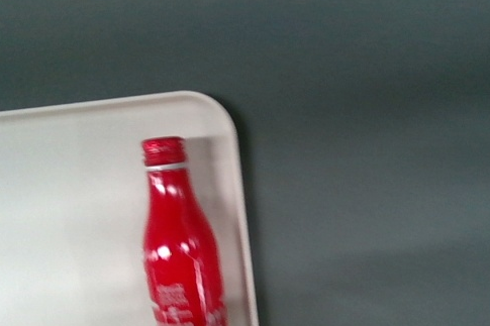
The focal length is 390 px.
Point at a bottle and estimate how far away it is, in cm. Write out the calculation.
Pixel: (180, 279)
Edge pixels: (147, 275), (219, 263)
Apparent span = sqrt((219 - 147)^2 + (275 - 263)^2) = 73 px
Actual span ≈ 4.9 cm
Distance = focal length * actual span / apparent span = 390 * 4.9 / 73 = 26.2 cm
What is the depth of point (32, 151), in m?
0.29
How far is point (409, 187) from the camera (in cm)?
28.3
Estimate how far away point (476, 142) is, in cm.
27.4
